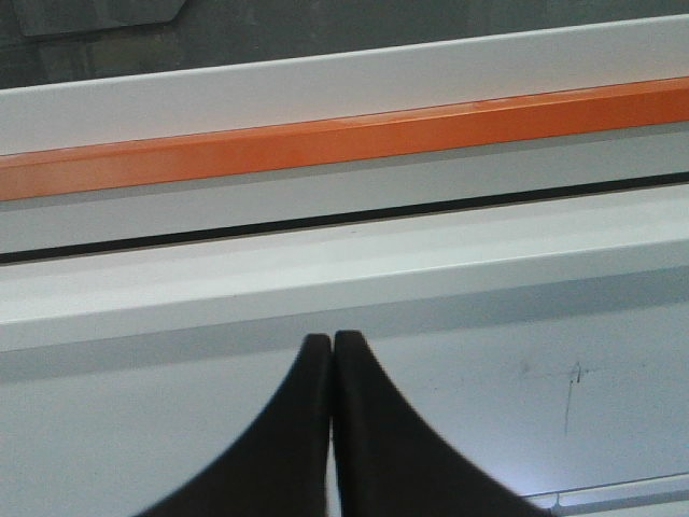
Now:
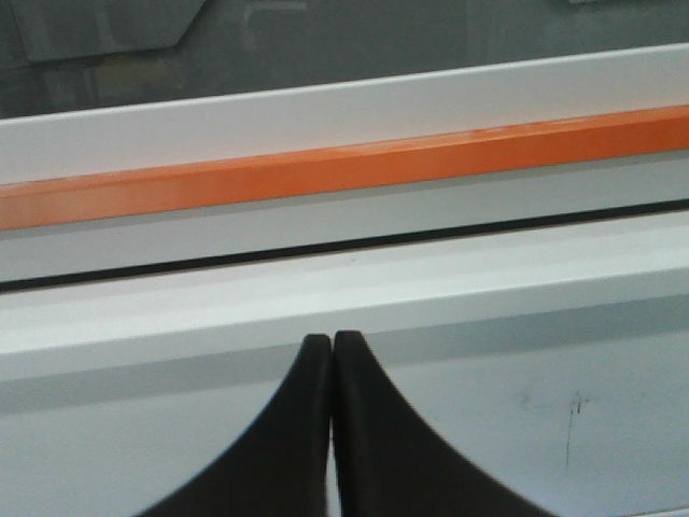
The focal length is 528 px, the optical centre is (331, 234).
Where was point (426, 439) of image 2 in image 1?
on the gripper
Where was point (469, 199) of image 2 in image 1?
[471, 171]
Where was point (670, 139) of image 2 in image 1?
[675, 108]
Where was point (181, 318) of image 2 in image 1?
[182, 290]
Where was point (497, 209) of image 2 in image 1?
[500, 180]
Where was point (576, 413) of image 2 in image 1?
[575, 382]
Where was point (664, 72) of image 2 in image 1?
[670, 40]
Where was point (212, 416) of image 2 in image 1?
[214, 387]
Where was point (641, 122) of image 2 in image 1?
[646, 90]
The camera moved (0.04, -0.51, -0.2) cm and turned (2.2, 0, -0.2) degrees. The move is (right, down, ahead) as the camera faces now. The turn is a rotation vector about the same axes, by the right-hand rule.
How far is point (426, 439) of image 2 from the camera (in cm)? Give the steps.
Same point in image 1: it moves with the camera, so can't triangulate
Estimated depth ≈ 7.5 cm
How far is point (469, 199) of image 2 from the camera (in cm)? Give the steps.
Same point in image 1: (471, 171)
Lens distortion: small
Corrected for the turn = (471, 171) rotated by (-2.2, 0, 0.2) degrees = (471, 192)
Parallax in y = 192 − 199 = -7 px, too small to triangulate
Estimated depth ≈ 34.0 cm
